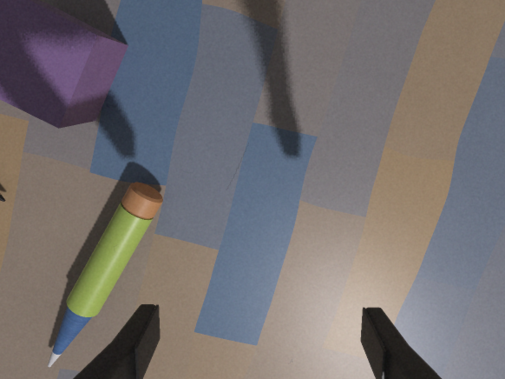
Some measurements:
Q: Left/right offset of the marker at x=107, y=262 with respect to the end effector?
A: Probably 66 millimeters left.
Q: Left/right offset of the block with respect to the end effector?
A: Probably 73 millimeters left.
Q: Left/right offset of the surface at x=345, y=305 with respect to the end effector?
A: Probably 41 millimeters right.
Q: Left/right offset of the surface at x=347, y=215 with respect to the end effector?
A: Probably 40 millimeters right.
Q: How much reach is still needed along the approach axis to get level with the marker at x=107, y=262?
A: That'd be 50 millimeters.
